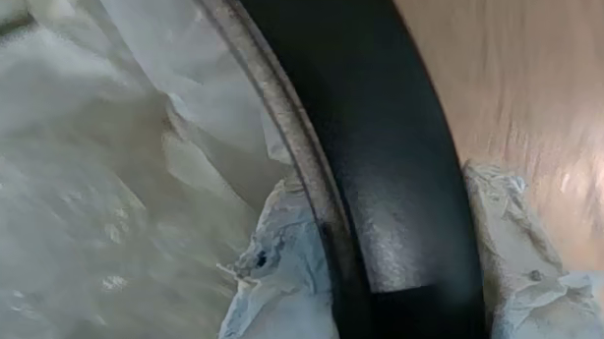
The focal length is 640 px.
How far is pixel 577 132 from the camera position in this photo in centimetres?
43.2

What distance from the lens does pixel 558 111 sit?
0.431 m

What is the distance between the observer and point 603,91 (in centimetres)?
42.9

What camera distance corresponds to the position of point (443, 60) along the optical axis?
0.429 m

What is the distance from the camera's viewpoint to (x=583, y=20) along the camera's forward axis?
424mm
